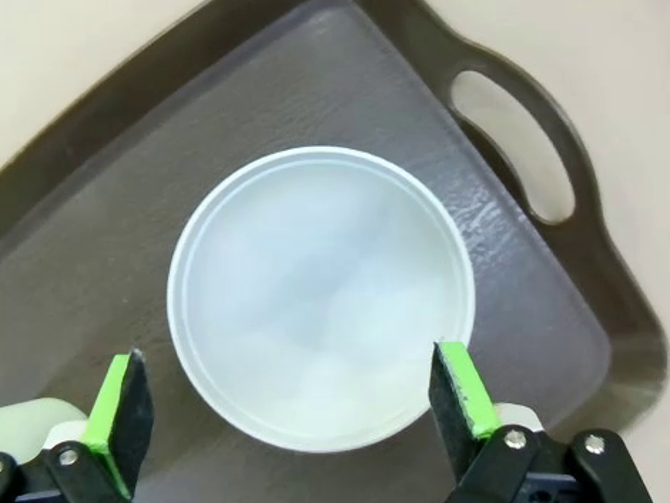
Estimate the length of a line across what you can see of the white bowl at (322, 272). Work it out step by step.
Physical size ≈ 11.4 cm
Edges: (240, 427), (396, 167)
Size in pixels = sqrt((396 - 240)^2 + (427 - 167)^2) = 303 px
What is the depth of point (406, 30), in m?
0.242
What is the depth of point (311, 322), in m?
0.230
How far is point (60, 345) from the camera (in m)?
0.244
